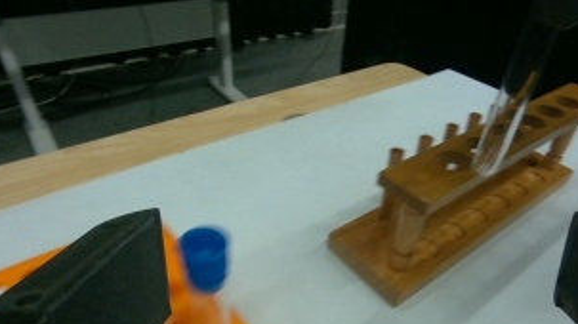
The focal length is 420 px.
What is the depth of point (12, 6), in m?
1.481
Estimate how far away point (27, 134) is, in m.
1.516
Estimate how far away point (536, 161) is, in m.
0.384
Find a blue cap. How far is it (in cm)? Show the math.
Location: (203, 243)
Endpoints: (203, 227), (203, 290)
Span in pixels = 290 − 227 = 63 px
Actual span ≈ 2.1 cm
Depth = focal length × actual span ÷ span in pixels = 420 × 2.1 ÷ 63 = 14.0 cm
